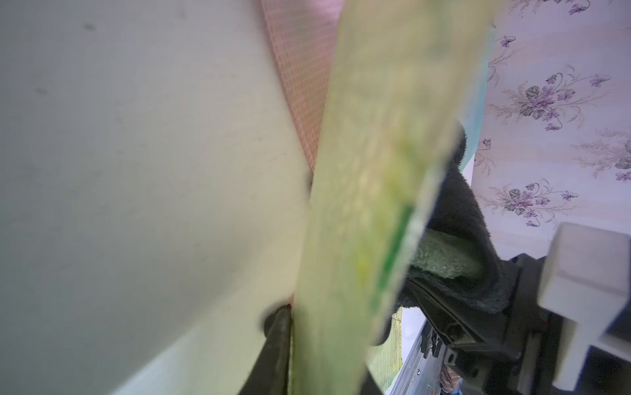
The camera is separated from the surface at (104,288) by 6.8 cm.
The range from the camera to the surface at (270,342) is 7.4 cm.
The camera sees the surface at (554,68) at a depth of 48.1 cm.
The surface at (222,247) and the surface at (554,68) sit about 74.3 cm from each other.
